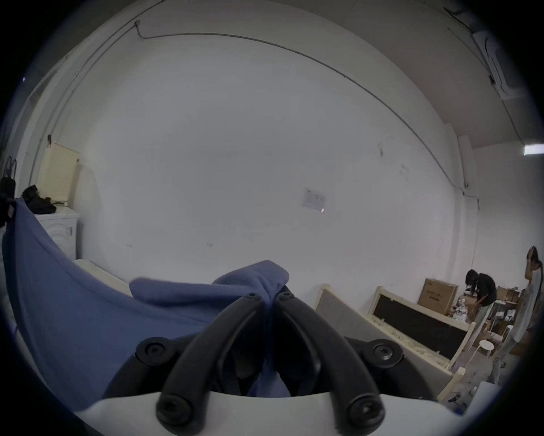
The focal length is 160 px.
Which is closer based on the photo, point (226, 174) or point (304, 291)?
point (226, 174)

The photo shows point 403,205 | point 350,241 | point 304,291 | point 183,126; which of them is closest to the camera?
point 183,126

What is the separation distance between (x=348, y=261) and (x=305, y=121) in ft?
4.276

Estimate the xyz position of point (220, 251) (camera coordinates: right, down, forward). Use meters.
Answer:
(-0.363, 0.233, 1.079)

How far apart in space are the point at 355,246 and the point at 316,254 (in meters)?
0.432

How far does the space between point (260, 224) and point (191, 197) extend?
1.730ft

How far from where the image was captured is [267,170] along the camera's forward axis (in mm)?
1152

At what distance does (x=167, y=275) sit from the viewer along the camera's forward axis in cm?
97.8

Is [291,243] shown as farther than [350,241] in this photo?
No

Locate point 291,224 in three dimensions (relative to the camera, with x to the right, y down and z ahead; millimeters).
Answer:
(142, 51, 1203)

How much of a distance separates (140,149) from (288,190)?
4.052 feet

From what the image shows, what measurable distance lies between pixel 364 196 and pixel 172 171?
1657 millimetres

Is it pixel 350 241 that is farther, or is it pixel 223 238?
pixel 350 241

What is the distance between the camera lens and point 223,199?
1.081m

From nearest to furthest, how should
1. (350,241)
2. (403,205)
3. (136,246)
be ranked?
(136,246) < (350,241) < (403,205)

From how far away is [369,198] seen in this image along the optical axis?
1.389 m

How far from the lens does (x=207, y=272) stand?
105.4cm

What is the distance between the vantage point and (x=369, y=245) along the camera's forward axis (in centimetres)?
139.9

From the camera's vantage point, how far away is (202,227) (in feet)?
3.440

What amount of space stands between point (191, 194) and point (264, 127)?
0.749m

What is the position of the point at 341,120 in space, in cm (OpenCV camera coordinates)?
(67.9, -95.6, 130.5)

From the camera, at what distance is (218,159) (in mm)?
1065

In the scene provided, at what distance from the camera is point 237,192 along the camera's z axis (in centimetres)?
110.5
